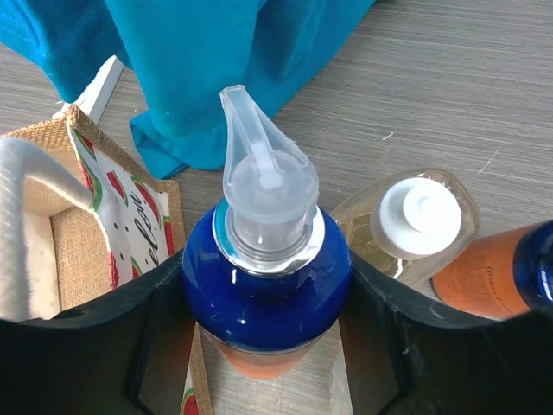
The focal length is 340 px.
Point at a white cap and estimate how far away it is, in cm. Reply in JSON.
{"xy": [416, 220], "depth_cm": 12.2}
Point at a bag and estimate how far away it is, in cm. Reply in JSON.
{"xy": [104, 233], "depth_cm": 16.7}
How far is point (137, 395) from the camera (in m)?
0.076
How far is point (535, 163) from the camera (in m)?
0.301
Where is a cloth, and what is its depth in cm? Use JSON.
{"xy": [188, 49], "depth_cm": 11.4}
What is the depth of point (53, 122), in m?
0.183
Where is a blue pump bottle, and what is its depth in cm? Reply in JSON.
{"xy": [268, 261], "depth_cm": 8.9}
